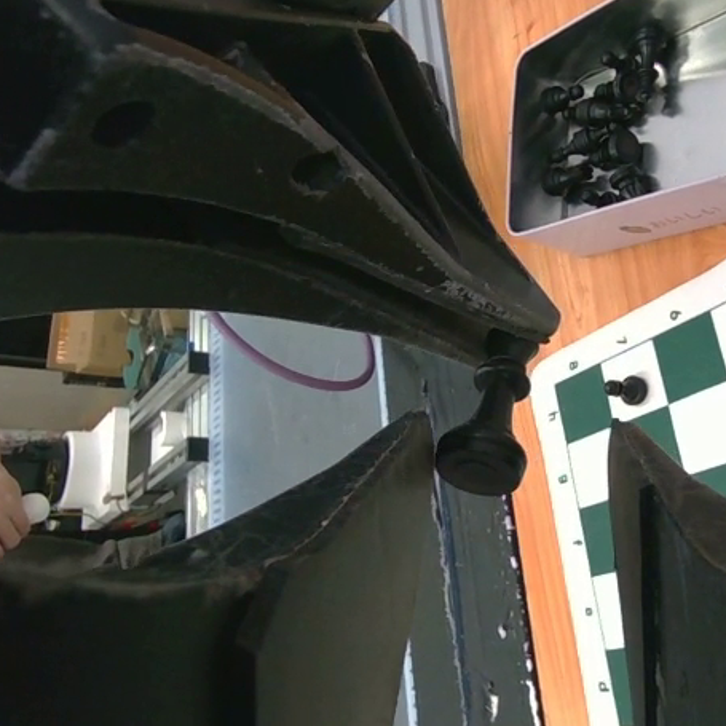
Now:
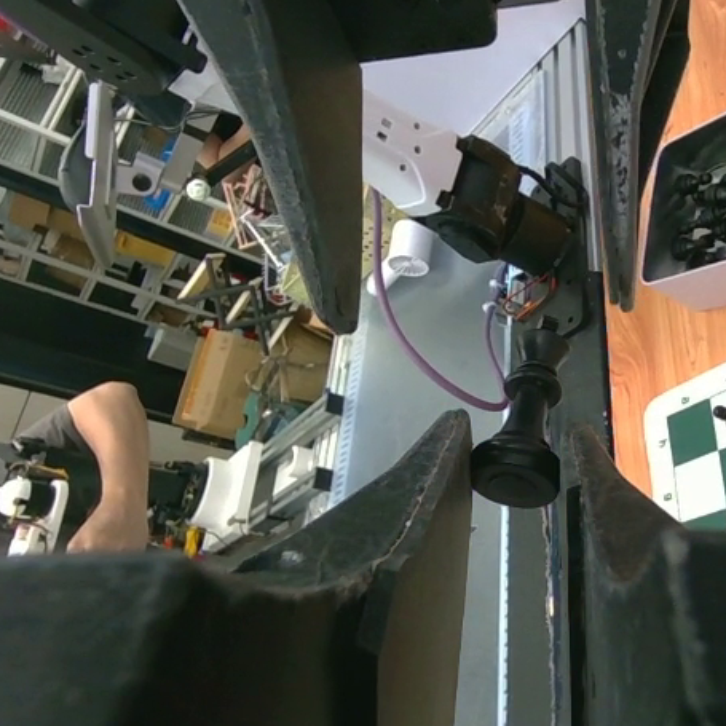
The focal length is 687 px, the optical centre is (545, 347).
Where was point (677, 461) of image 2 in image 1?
[570, 438]
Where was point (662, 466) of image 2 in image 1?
[555, 443]
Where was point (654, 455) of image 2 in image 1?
[545, 430]
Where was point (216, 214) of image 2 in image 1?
hidden
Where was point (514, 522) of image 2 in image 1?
hidden
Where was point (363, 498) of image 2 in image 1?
on the gripper
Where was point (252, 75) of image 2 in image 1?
moved
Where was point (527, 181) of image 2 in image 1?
hidden
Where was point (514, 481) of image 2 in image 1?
moved
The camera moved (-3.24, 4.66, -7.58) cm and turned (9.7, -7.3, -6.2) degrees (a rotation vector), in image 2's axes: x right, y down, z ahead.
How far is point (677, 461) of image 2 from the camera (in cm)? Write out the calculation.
Same point in image 1: (570, 438)
Lens distortion: small
Corrected for the turn = (570, 438) rotated by (-9.7, 7.3, 6.2) degrees = (644, 569)
Shift in y = 569 - 461 = 108 px
Pixels from centre = 569 - 347 = 222 px
Depth = (focal length * move down - pixels from centre * move ahead) / shift = (687 * 4.66 - 222 * (-7.58)) / 108 = (3201.42 - (-1682.76)) / 108 = 4884.18 / 108 = 45.2 cm
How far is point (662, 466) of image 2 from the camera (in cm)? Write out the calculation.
Same point in image 1: (555, 443)
Lens distortion: small
Corrected for the turn = (555, 443) rotated by (-9.7, 7.3, 6.2) degrees = (628, 573)
Shift in y = 573 - 466 = 107 px
Pixels from centre = 573 - 347 = 226 px
Depth = (focal length * move down - pixels from centre * move ahead) / shift = (687 * 4.66 - 226 * (-7.58)) / 107 = (3201.42 - (-1713.08)) / 107 = 4914.5 / 107 = 45.9 cm
